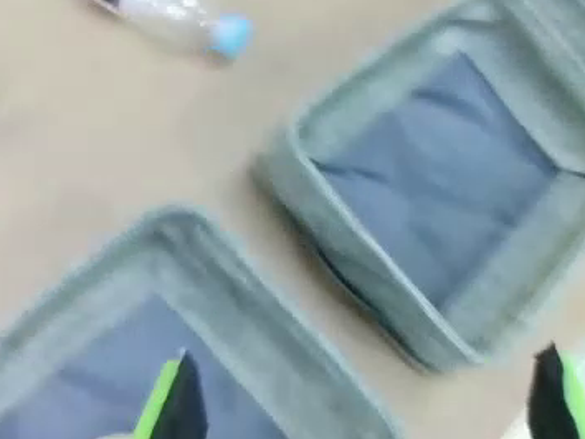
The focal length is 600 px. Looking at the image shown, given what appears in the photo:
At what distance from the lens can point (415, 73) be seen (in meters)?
0.509

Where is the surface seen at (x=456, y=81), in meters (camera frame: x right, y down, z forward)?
(0.149, -0.126, 0.522)

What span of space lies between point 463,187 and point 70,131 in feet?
1.055

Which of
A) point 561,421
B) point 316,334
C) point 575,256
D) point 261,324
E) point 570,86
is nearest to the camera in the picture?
point 561,421

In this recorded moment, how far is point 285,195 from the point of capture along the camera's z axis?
0.409m

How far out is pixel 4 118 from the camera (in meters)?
0.410

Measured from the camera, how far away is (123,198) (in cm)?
41.9

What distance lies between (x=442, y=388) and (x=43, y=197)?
13.06 inches

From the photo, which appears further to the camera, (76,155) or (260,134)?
(260,134)

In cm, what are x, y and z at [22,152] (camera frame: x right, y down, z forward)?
(-19.8, -4.8, 40.7)

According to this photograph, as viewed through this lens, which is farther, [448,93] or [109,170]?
[448,93]

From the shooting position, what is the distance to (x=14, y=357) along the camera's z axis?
34.9 cm

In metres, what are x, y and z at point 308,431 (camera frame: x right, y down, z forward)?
(0.010, 0.147, 0.398)

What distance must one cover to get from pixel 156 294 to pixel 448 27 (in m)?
0.347

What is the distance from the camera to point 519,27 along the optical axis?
50.0 cm

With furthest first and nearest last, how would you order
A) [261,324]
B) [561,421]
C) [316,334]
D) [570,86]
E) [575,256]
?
1. [570,86]
2. [575,256]
3. [261,324]
4. [316,334]
5. [561,421]

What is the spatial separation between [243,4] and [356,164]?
0.558 feet

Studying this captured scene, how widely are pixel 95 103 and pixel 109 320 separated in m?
0.164

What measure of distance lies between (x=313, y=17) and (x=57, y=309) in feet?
1.063

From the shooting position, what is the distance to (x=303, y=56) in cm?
49.1

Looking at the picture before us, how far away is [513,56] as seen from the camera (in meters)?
0.524

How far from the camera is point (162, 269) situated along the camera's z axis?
1.313 ft
